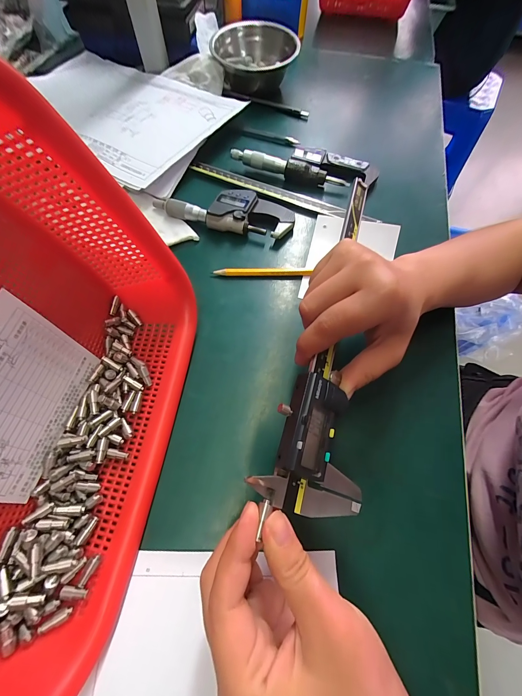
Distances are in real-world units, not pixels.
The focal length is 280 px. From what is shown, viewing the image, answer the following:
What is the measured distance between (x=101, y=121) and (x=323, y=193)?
0.315 metres

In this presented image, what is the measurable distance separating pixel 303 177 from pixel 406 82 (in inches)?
15.37

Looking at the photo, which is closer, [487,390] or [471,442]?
[471,442]

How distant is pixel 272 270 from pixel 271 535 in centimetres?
23.2

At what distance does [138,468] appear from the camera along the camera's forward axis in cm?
21.3

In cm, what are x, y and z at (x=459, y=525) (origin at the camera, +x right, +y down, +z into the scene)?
(14.0, 12.5, 19.6)

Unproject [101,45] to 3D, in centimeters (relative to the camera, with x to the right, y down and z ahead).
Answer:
(-24.1, -45.8, 42.1)

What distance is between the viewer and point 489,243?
10.01 inches

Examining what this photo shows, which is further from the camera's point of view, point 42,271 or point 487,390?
point 487,390

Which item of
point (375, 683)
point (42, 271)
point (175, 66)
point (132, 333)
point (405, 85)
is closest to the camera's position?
point (375, 683)

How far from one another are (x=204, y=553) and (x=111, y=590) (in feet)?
0.197

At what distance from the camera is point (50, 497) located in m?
0.197

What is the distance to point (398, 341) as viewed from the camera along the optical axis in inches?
7.50

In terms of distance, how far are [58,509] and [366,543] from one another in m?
0.218

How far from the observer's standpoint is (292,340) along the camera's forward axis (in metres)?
0.264

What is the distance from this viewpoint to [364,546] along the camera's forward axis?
20.0cm

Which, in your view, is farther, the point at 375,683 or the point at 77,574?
the point at 77,574

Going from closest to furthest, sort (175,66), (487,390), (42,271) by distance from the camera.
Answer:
(42,271) → (487,390) → (175,66)

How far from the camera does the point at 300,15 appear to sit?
1.428 feet

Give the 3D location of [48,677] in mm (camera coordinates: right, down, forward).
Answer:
(-115, 178, 151)

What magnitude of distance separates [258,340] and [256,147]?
11.80 inches

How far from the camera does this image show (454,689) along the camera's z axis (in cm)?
16.8

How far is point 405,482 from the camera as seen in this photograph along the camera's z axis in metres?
0.217
